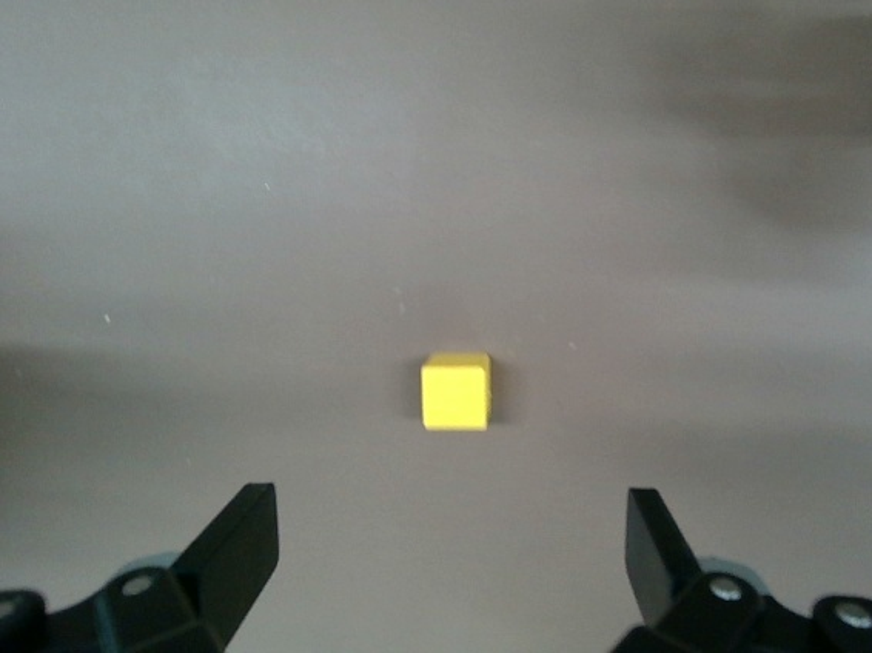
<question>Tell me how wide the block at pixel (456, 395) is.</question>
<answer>From the image, the width of the block at pixel (456, 395) is estimated at 0.053 meters.</answer>
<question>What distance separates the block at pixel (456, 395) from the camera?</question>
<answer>The distance between the lens and the block at pixel (456, 395) is 0.465 meters.</answer>
